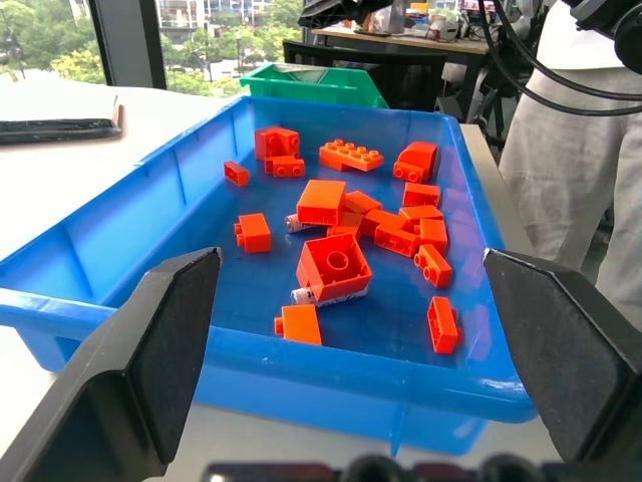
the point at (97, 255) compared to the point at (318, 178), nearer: point at (97, 255)
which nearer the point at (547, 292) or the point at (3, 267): point at (547, 292)
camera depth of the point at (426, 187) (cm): 36.3
